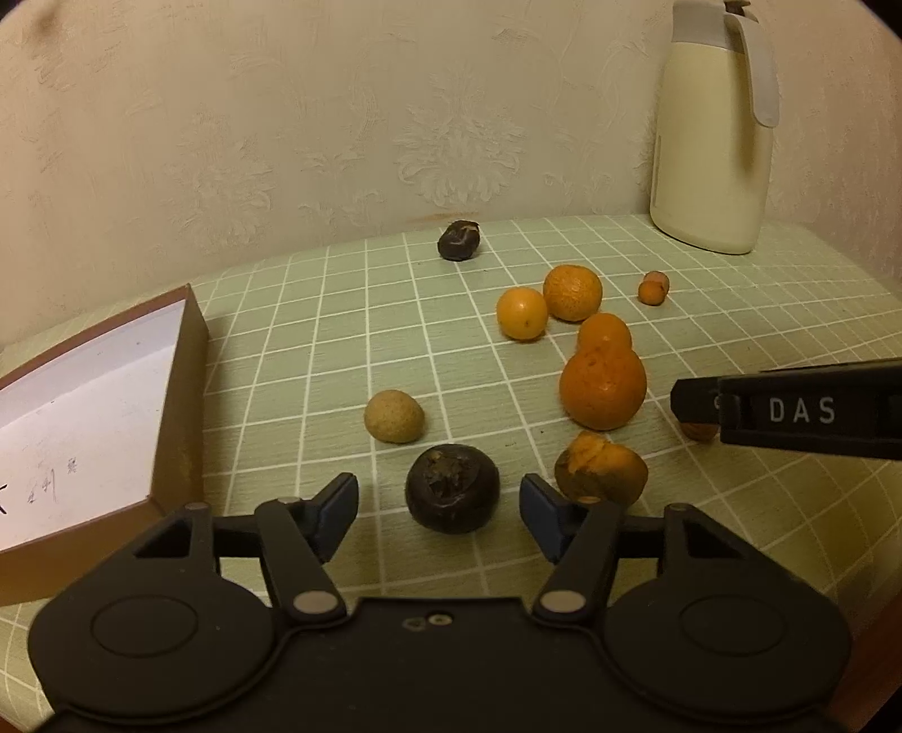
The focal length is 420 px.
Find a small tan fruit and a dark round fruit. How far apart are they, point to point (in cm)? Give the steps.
Small tan fruit: pixel (393, 416), depth ≈ 18.9 cm
Dark round fruit: pixel (452, 488), depth ≈ 15.4 cm
Offset across the image ≈ 3.5 cm
Depth offset = 18.9 - 15.4 = 3.5 cm
Distance = sqrt(offset across the image^2 + depth offset^2) = sqrt(3.5^2 + 3.5^2) = 4.9 cm
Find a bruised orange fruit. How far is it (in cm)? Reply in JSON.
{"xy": [601, 468], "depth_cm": 14.2}
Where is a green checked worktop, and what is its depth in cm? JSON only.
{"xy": [316, 316], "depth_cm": 30.0}
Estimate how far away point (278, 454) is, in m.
0.201
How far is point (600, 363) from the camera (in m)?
0.182
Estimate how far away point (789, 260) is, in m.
0.345
